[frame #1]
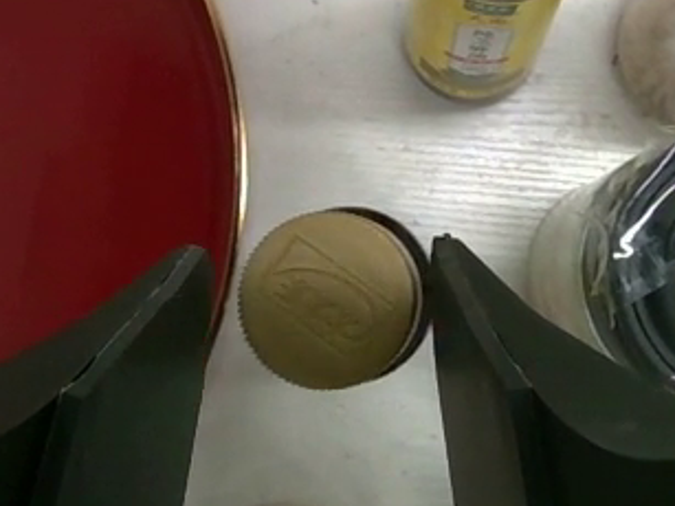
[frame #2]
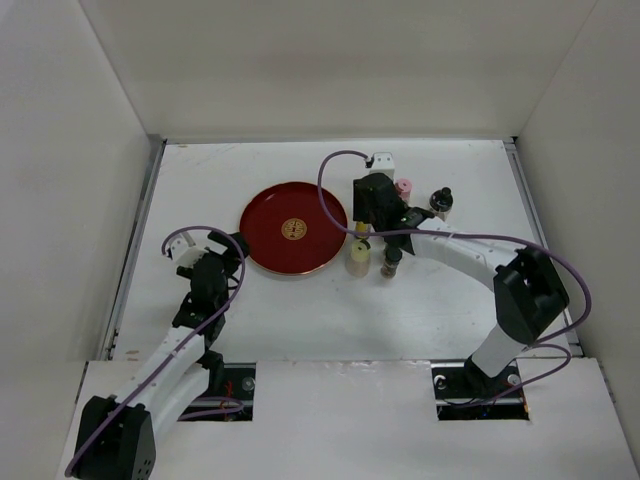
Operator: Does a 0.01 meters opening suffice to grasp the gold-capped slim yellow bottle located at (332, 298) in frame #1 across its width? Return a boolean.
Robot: False
